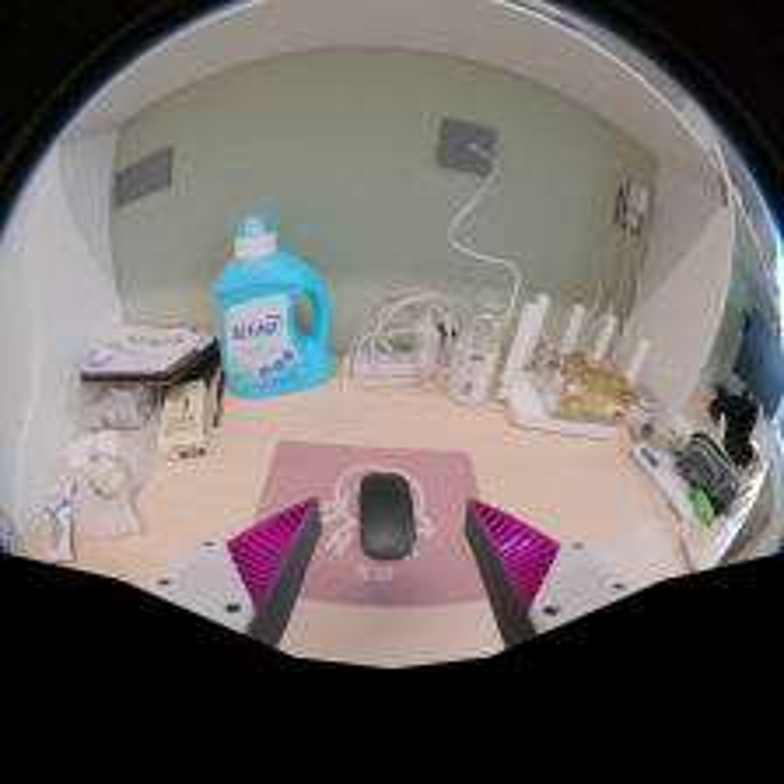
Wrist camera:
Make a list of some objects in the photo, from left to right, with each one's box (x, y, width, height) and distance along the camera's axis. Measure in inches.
1. beige small box: [158, 382, 48, 76], 14.7 in
2. blue detergent bottle: [214, 214, 118, 182], 16.7 in
3. pink mouse pad: [256, 441, 230, 165], 10.7 in
4. black computer mouse: [360, 472, 56, 88], 12.2 in
5. gray wall socket: [438, 119, 59, 56], 14.2 in
6. clear plastic bottle: [448, 287, 56, 119], 17.0 in
7. white wifi router: [497, 294, 154, 144], 17.8 in
8. gold plastic package: [546, 354, 88, 73], 16.6 in
9. white tube: [560, 304, 24, 50], 18.2 in
10. white tube: [592, 315, 24, 49], 18.1 in

